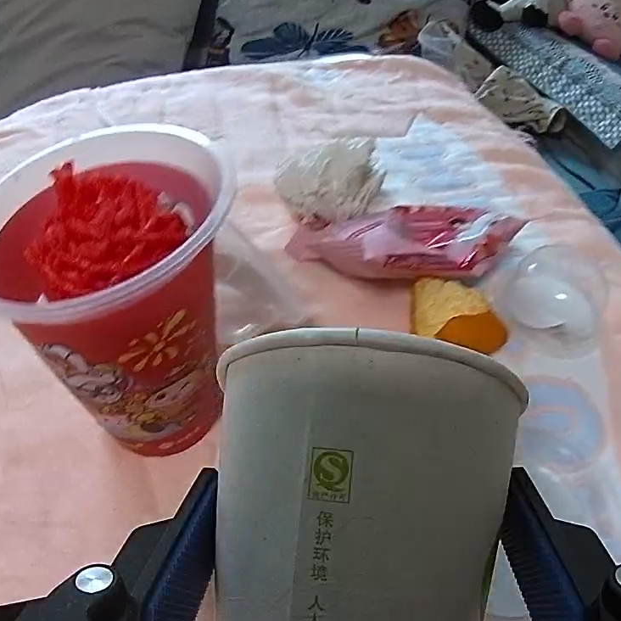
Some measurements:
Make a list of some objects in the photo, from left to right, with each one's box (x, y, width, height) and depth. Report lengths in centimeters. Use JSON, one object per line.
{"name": "crumpled white plastic", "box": [275, 138, 110, 91], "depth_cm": 27.4}
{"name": "pink snack wrapper", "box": [286, 206, 240, 74], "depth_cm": 24.6}
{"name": "orange snack chip", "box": [411, 277, 97, 78], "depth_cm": 23.9}
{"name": "clear plastic lid", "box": [490, 244, 118, 114], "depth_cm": 29.1}

